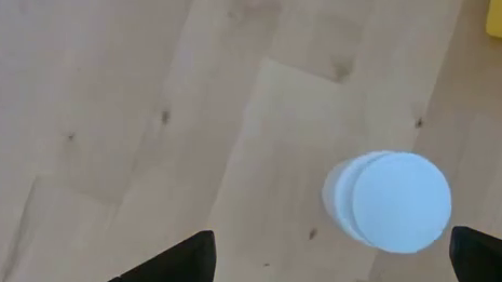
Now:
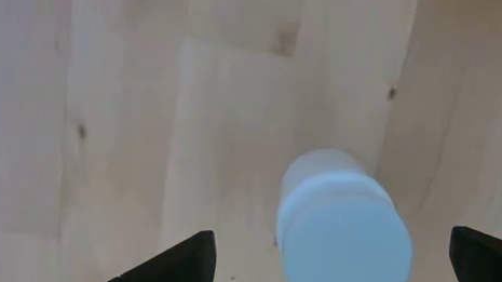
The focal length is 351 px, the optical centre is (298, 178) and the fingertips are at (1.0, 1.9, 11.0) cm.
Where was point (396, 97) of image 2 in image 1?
[423, 126]
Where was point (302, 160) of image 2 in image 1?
[344, 163]
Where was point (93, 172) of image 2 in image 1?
[165, 153]
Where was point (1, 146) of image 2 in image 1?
[94, 120]
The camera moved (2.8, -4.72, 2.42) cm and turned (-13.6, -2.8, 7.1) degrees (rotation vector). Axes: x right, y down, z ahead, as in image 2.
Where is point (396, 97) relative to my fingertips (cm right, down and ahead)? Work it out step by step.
In image 1: (423, 126)
Lens distortion: small
Corrected for the turn = (423, 126) rotated by (13.6, 2.8, -7.1) degrees = (439, 16)
Parallax in y = 16 - 97 = -81 px
Pixels from centre = 16 - 178 = -162 px
Depth = (focal length · move down - pixels from centre · move ahead) / parallax = (351 · (-4.72) - (-162) · 2.42) / (-81) = (-1656.72 - (-392.04)) / (-81) = -1264.68 / (-81) = 15.6 cm
Right of the camera = (x - centre x) · depth / focal length = (396 - 298) · 15.6 / 351 = 4.4 cm
Down from the camera = (y - centre y) · depth / focal length = (97 - 178) · 15.6 / 351 = -3.6 cm
Offset = (right, down, depth) - fingertips = (4.4, -3.6, 15.6) - (1.0, 1.9, 11.0) = (3.4, -5.5, 4.6) cm
Is that point where the fingertips would close? no
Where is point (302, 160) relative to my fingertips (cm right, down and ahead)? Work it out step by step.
In image 1: (344, 163)
Lens distortion: small
Corrected for the turn = (344, 163) rotated by (13.6, 2.8, -7.1) degrees = (356, 70)
Parallax in y = 70 - 160 = -90 px
Pixels from centre = 70 - 178 = -108 px
Depth = (focal length · move down - pixels from centre · move ahead) / parallax = (351 · (-4.72) - (-108) · 2.42) / (-90) = (-1656.72 - (-261.36)) / (-90) = -1395.36 / (-90) = 15.5 cm
Right of the camera = (x - centre x) · depth / focal length = (302 - 298) · 15.5 / 351 = 0.2 cm
Down from the camera = (y - centre y) · depth / focal length = (160 - 178) · 15.5 / 351 = -0.8 cm
Offset = (right, down, depth) - fingertips = (0.2, -0.8, 15.5) - (1.0, 1.9, 11.0) = (-0.8, -2.7, 4.5) cm
Is that point where the fingertips would close? no
